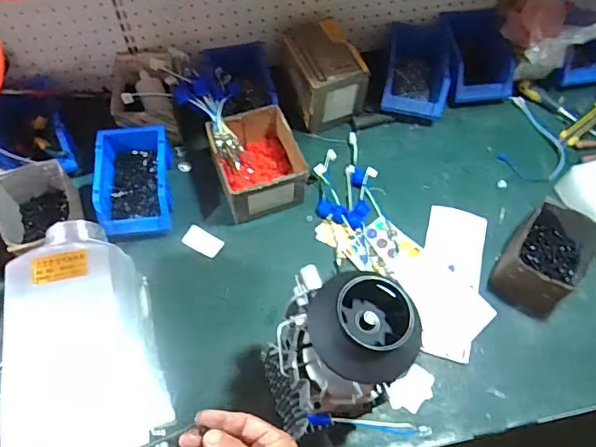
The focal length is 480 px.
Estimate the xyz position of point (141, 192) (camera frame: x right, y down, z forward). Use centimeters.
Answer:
(-27.4, -5.4, 84.5)

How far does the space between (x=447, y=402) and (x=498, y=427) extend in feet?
0.254

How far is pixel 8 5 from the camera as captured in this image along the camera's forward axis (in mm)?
758

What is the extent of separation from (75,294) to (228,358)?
26.2 cm

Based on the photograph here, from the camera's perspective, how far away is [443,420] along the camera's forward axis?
0.707m

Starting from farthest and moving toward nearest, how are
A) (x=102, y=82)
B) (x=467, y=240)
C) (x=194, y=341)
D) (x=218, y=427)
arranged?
(x=102, y=82)
(x=467, y=240)
(x=194, y=341)
(x=218, y=427)

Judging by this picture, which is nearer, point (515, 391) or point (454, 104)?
point (515, 391)

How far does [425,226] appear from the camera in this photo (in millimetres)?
846

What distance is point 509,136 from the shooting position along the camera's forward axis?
3.075 feet

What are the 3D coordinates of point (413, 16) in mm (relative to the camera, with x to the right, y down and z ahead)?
(226, -404, 963)

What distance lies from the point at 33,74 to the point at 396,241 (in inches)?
28.46

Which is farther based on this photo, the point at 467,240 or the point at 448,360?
the point at 467,240

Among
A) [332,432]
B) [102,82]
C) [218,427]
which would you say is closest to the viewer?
[218,427]

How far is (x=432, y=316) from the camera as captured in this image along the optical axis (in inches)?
30.24

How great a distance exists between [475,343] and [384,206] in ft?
0.896

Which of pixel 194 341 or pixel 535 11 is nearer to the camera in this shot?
pixel 194 341

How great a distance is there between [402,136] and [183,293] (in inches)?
19.70

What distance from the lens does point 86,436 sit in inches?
20.53

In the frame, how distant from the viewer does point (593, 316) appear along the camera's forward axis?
77.3cm

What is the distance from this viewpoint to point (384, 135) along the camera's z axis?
36.66 inches

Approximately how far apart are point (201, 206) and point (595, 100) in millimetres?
782

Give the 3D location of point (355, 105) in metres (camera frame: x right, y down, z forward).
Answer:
(0.105, -0.217, 0.901)

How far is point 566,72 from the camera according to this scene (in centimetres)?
94.9
